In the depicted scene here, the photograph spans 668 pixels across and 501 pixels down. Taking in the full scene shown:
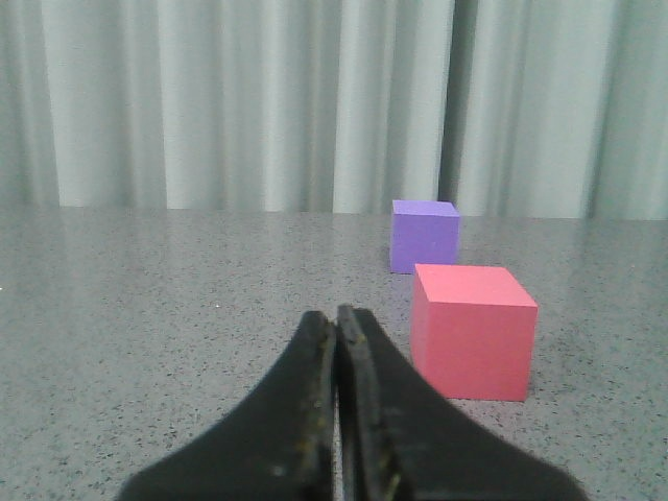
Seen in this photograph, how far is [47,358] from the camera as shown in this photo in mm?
329

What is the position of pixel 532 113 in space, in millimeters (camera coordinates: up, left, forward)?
(159, -276, 718)

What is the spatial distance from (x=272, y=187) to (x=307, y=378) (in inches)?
25.11

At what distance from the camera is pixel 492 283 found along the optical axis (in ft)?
1.018

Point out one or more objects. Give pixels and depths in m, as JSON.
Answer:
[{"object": "purple block", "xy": [425, 236], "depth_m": 0.481}, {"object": "red block", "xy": [470, 330], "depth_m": 0.287}]

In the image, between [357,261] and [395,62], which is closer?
[357,261]

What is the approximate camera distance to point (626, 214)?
0.752 m

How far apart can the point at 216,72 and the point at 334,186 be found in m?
0.220

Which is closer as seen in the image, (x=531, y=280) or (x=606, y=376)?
(x=606, y=376)

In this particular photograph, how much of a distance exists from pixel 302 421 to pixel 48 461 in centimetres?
23.2

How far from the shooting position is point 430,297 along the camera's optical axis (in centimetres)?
28.7

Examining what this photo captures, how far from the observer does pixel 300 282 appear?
46.4 centimetres

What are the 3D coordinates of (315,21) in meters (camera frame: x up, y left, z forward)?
(0.271, 0.025, 0.676)

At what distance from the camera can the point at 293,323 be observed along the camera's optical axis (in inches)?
15.21

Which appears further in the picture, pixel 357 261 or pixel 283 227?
pixel 283 227

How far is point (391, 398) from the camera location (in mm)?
74

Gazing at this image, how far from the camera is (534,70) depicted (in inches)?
27.72

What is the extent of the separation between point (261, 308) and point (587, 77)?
545 mm
